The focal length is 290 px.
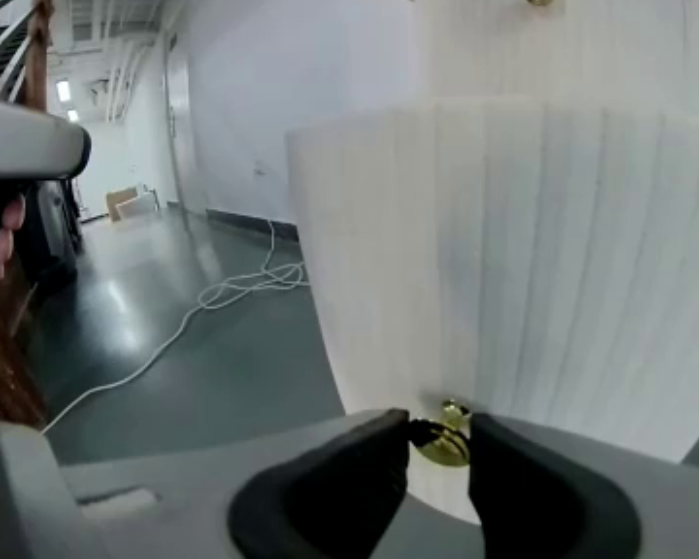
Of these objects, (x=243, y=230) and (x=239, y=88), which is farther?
(x=243, y=230)

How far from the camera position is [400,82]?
2.743ft

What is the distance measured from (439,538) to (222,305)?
3.274 ft

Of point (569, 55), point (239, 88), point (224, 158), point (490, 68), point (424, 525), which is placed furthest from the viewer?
point (224, 158)

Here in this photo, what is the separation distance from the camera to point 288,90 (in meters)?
1.27

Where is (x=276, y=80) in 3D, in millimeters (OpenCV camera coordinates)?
(-404, -956, 1318)

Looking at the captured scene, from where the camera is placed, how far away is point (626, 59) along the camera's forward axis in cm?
12.0

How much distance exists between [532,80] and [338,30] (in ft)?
3.69

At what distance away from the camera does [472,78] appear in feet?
0.70

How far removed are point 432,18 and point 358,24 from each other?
2.997 feet

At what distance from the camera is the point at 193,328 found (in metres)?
1.01

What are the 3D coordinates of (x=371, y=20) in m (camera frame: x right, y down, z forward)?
(0.019, -0.891, 0.827)

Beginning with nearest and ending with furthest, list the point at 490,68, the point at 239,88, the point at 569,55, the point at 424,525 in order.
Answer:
the point at 569,55, the point at 490,68, the point at 424,525, the point at 239,88

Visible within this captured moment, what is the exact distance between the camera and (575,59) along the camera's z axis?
14.2 centimetres

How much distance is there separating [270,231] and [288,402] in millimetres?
1308

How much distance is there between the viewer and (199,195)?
275.0cm

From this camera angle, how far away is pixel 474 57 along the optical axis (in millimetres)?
203

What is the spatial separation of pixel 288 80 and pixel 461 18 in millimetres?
1315

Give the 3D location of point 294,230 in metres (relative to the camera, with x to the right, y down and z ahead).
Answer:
(-0.298, -0.260, 1.597)

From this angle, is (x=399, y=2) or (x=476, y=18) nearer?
(x=476, y=18)

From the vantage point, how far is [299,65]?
3.807ft

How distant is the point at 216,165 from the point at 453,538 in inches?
98.72

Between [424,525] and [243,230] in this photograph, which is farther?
[243,230]
